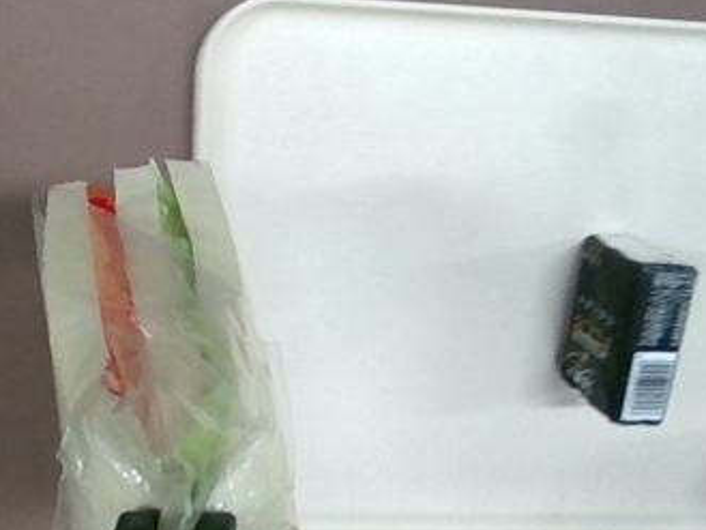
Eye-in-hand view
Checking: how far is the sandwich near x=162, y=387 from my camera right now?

around 17.8cm

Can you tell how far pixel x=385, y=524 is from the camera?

around 43.0cm

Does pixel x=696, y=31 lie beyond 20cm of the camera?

yes

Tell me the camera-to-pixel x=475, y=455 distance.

around 42.8cm

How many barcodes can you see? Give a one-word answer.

One

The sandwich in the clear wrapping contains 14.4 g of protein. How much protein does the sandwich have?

The sandwich has 14.4 g of protein.

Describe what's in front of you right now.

A sandwich in clear wrapping, with red and green fillings between slices of white bread, is at the left near the dark gripper tips. To the right, a small black package with a barcode rests on a white tray with rounded corners. The tray sits on a plain brownish surface.

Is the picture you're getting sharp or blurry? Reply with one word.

Blurry

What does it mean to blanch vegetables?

Boil them briefly, then cool them in ice water.

